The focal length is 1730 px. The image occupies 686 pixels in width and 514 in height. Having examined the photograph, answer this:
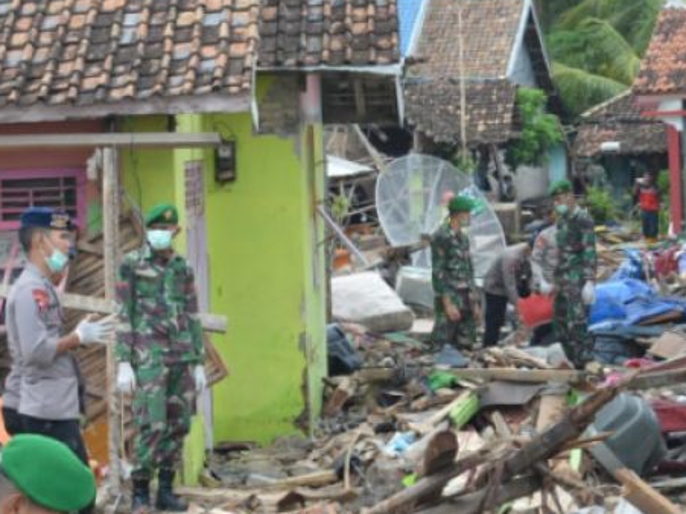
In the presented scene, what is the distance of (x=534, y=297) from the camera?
2096 centimetres

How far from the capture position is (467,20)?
41893mm

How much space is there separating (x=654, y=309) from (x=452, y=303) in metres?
3.42

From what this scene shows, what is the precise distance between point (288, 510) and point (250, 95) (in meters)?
2.95

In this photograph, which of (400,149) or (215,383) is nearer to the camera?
(215,383)

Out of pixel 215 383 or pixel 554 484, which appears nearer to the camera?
pixel 554 484

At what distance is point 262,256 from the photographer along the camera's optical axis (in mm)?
16314

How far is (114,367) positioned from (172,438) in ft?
2.51

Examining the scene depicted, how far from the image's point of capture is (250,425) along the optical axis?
16.2 metres

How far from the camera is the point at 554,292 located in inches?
711

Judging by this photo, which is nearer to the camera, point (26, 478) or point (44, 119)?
point (26, 478)

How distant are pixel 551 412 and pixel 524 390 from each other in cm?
61

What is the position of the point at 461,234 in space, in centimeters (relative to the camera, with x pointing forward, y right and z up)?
(1866, 127, 23)

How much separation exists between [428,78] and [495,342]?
22225 millimetres

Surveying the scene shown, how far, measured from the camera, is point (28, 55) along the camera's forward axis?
1319 cm

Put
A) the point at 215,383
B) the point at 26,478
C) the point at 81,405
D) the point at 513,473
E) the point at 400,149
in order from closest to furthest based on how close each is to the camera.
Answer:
1. the point at 26,478
2. the point at 513,473
3. the point at 81,405
4. the point at 215,383
5. the point at 400,149

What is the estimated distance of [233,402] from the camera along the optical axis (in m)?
16.1

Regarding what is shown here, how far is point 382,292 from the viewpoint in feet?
72.8

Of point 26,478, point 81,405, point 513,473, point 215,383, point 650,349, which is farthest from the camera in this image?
point 650,349

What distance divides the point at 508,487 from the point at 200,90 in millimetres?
4517

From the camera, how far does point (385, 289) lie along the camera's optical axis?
73.2ft

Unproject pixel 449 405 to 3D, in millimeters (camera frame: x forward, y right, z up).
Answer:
(14957, 914, -1267)

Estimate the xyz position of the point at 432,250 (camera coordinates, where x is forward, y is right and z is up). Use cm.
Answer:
(1907, 98, 7)
